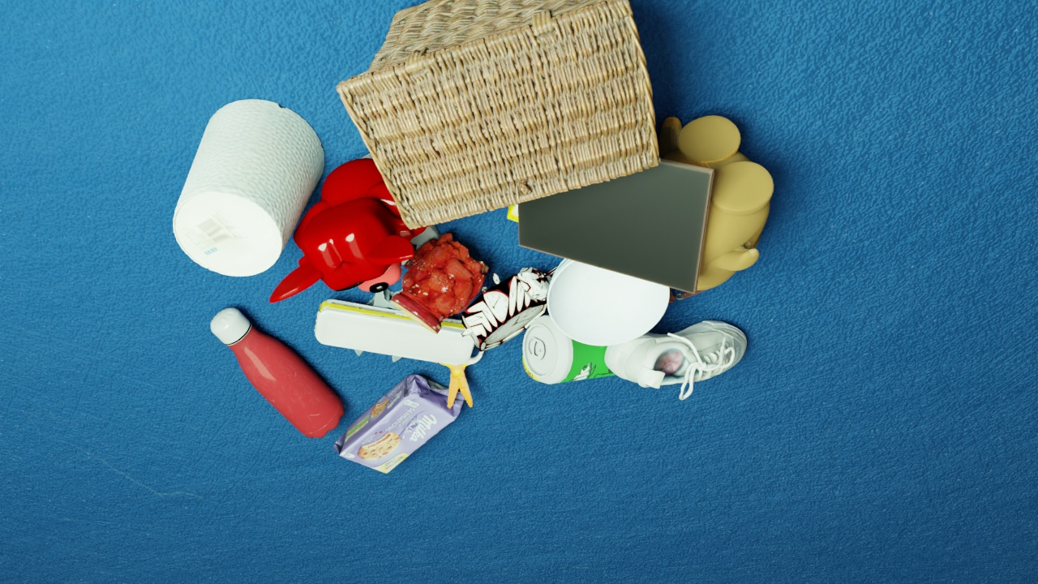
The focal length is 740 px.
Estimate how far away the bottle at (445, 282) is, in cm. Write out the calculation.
Opposite edges: (465, 246), (407, 314)
Real size across the view: about 11.0 cm
Size in pixels = sqrt((465 - 407)^2 + (314 - 246)^2) = 89 px
Distance from the camera = focal length * real size / size in pixels = 740 * 11.0 / 89 = 91.5 cm
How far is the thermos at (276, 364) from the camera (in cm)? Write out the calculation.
Opposite edges: (218, 312), (335, 428)
Real size across the view: about 23.0 cm
Size in pixels = sqrt((335 - 218)^2 + (428 - 312)^2) = 165 px
Distance from the camera = focal length * real size / size in pixels = 740 * 23.0 / 165 = 103.2 cm
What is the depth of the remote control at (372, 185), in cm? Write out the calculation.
Opposite edges: (342, 164), (419, 246)
Real size across the view: about 13.6 cm
Size in pixels = sqrt((419 - 342)^2 + (246 - 164)^2) = 112 px
Distance from the camera = focal length * real size / size in pixels = 740 * 13.6 / 112 = 89.9 cm
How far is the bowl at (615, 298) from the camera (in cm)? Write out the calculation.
Opposite edges: (549, 285), (663, 316)
Real size across the view: about 14.3 cm
Size in pixels = sqrt((663 - 549)^2 + (316 - 285)^2) = 118 px
Distance from the camera = focal length * real size / size in pixels = 740 * 14.3 / 118 = 89.7 cm
